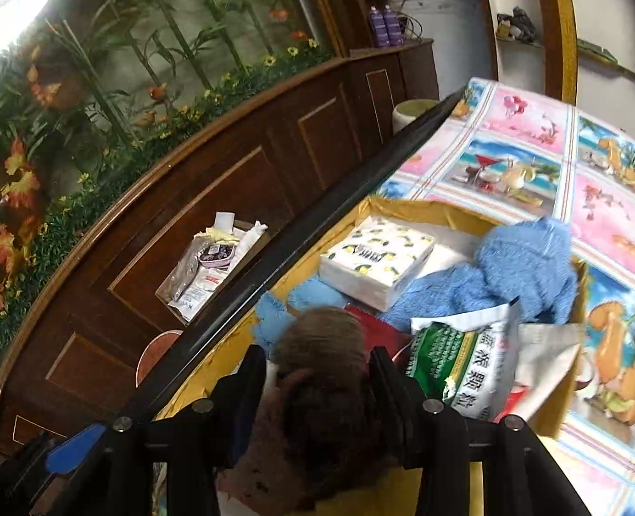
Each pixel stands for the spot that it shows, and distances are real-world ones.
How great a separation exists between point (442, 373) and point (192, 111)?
90.9 centimetres

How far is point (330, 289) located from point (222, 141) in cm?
77.3

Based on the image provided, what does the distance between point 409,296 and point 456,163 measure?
7.82 inches

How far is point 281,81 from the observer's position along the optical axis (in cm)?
87.6

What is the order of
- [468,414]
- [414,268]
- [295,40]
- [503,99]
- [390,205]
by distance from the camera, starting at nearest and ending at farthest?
[468,414], [414,268], [390,205], [503,99], [295,40]

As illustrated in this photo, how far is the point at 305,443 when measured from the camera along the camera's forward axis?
0.314ft

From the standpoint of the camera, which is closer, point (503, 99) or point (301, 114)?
point (503, 99)

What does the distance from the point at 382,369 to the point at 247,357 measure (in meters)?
0.052

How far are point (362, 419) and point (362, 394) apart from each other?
0.010 m

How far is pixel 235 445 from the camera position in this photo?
64 millimetres

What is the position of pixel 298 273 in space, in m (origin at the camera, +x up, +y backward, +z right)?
(-0.010, -0.196, -0.013)

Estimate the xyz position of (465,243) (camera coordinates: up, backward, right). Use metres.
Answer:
(0.012, -0.185, 0.106)

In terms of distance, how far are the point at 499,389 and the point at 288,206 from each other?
3.445 feet

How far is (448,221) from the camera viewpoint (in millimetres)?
189

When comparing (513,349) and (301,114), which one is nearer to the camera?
(513,349)

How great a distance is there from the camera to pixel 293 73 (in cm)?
89.7

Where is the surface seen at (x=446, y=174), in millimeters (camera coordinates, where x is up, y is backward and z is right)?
(91, -271, 136)

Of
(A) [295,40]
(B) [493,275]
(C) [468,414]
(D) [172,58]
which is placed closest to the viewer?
(C) [468,414]

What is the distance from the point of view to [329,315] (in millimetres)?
114

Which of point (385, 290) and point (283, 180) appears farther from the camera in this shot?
point (283, 180)

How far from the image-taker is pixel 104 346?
687 mm

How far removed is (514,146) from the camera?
0.889 feet

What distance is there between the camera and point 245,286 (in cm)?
24.0
